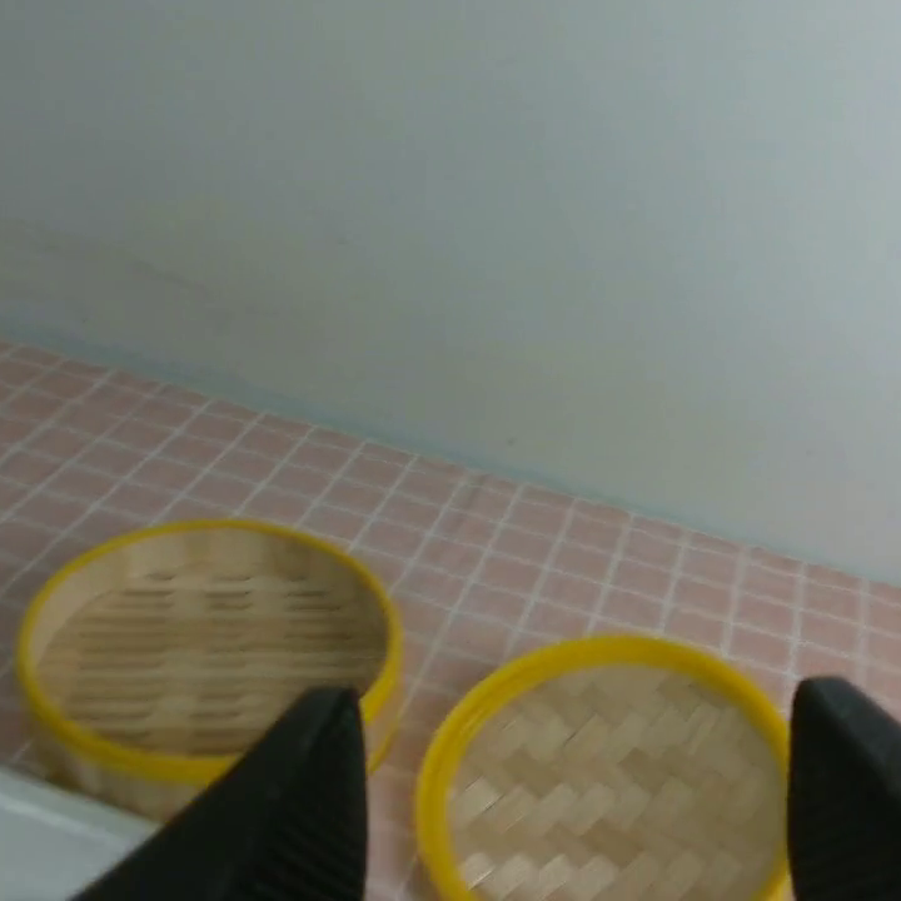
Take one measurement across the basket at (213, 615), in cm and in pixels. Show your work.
Physical size ≈ 21.8 cm
Edge pixels: (27, 705), (397, 615)
Apparent size = √((397 - 27)² + (705 - 615)²) = 381 px
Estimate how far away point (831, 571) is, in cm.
91.9
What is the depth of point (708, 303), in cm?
83.4
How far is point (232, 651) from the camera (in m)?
0.731
